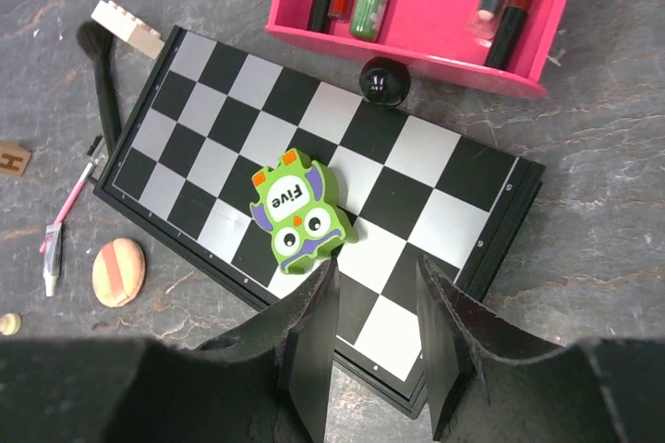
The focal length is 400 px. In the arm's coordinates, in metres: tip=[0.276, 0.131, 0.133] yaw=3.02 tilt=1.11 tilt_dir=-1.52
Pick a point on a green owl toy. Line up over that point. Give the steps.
Green owl toy: at (297, 214)
Going straight down, the gripper lands at: (440, 281)
Error right in the image ≈ -0.075 m
Error up in the image ≈ 0.039 m
Image right, in the arm's axes = (cos(yaw), sin(yaw)) = (cos(3.02), sin(3.02)) = (-0.993, 0.121)
Image up, in the arm's axes = (-sin(yaw), cos(yaw)) = (-0.121, -0.993)
Move = error right · image right + error up · image up = -0.075 · (-0.993, 0.121) + 0.039 · (-0.121, -0.993) = (0.070, -0.048) m
New position = tip + move = (0.276, 0.131) + (0.070, -0.048) = (0.346, 0.083) m
Length of the move = √(0.070² + (-0.048)²) = 0.085 m
Lined up already (within 0.02 m)? 0.085 ≥ 0.02, so no
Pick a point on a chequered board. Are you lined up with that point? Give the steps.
Chequered board: at (232, 108)
Going straight down, the gripper lands at: (440, 281)
Error right in the image ≈ -0.145 m
Error up in the image ≈ 0.128 m
Image right, in the arm's axes = (cos(yaw), sin(yaw)) = (cos(3.02), sin(3.02)) = (-0.993, 0.121)
Image up, in the arm's axes = (-sin(yaw), cos(yaw)) = (-0.121, -0.993)
Move = error right · image right + error up · image up = -0.145 · (-0.993, 0.121) + 0.128 · (-0.121, -0.993) = (0.128, -0.145) m
New position = tip + move = (0.276, 0.131) + (0.128, -0.145) = (0.404, -0.014) m
Length of the move = √(0.128² + (-0.145)²) = 0.193 m
Lined up (within 0.02 m)? 0.193 ≥ 0.02, so no
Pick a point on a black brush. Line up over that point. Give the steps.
Black brush: at (93, 37)
Going straight down, the gripper lands at: (440, 281)
Error right in the image ≈ -0.341 m
Error up in the image ≈ 0.249 m
Image right, in the arm's axes = (cos(yaw), sin(yaw)) = (cos(3.02), sin(3.02)) = (-0.993, 0.121)
Image up, in the arm's axes = (-sin(yaw), cos(yaw)) = (-0.121, -0.993)
Move = error right · image right + error up · image up = -0.341 · (-0.993, 0.121) + 0.249 · (-0.121, -0.993) = (0.308, -0.289) m
New position = tip + move = (0.276, 0.131) + (0.308, -0.289) = (0.584, -0.158) m
Length of the move = √(0.308² + (-0.289)²) = 0.422 m
Lined up already (within 0.02 m)? 0.422 ≥ 0.02, so no
